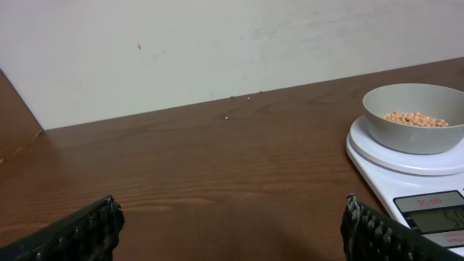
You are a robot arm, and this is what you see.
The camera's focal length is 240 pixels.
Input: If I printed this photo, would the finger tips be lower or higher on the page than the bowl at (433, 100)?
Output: lower
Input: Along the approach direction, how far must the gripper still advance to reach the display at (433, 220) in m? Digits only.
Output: 0.094
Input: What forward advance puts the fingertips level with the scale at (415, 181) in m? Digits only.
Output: 0.140
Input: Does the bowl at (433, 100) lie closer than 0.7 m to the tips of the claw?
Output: yes
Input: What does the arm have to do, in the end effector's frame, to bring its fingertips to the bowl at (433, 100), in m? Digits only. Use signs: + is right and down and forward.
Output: [0.270, 0.029, 0.231]
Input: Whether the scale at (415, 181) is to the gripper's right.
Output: yes
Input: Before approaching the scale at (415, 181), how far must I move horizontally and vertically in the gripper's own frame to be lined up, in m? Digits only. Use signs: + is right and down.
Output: [0.204, 0.094]
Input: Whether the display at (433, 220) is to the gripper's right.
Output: yes
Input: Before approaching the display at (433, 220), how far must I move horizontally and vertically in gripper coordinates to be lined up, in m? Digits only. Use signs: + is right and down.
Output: [0.194, 0.105]
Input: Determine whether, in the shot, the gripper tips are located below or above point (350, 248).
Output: above
